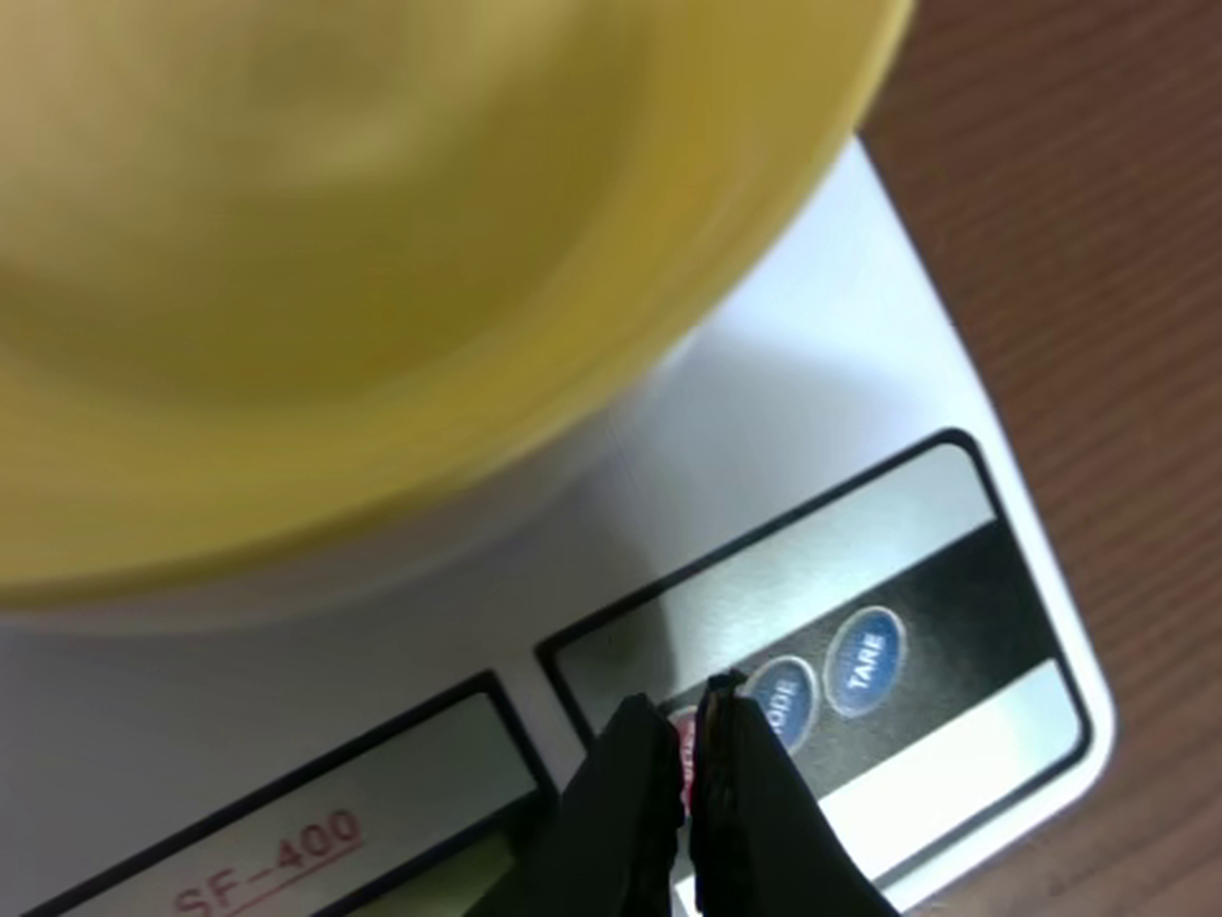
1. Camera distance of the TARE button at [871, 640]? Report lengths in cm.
11.6 cm
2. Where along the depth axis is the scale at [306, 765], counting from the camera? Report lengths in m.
0.100 m
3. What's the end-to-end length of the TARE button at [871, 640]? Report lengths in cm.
1.6 cm
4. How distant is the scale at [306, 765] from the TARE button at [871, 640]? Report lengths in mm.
75 mm
